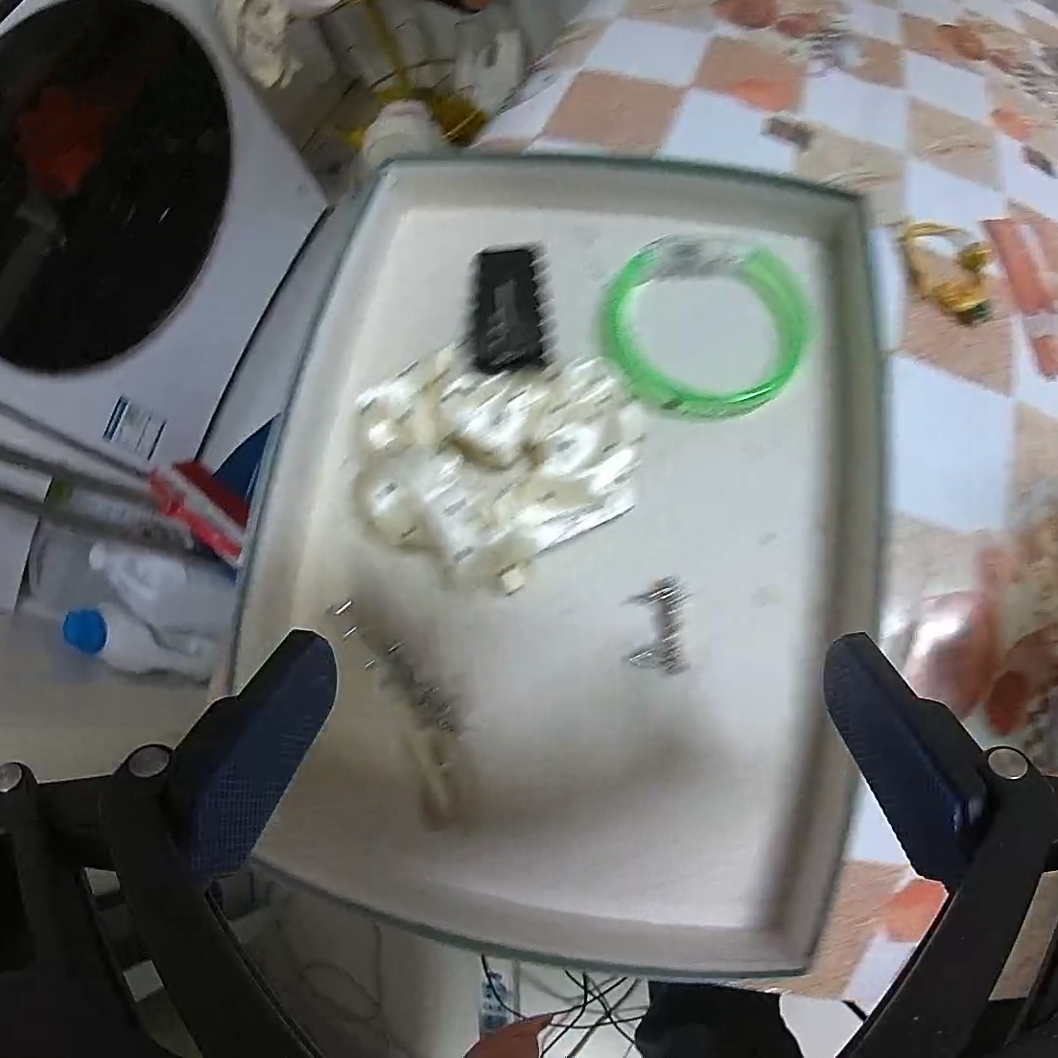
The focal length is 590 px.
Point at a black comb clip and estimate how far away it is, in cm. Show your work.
Location: (510, 311)
Endpoints: (469, 314), (545, 306)
Apparent size = sqrt((545 - 469)^2 + (314 - 306)^2) = 76 px
Physical size: about 2.9 cm
Depth = focal length * physical size / apparent size = 590 * 2.9 / 76 = 22.5 cm
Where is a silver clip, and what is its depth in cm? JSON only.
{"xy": [669, 628], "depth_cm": 19.5}
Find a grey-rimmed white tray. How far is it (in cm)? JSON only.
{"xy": [865, 425], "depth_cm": 19.3}
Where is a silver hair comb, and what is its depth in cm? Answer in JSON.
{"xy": [406, 674], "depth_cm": 19.6}
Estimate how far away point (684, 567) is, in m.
0.200
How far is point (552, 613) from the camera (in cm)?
19.9
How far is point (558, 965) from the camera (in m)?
0.136
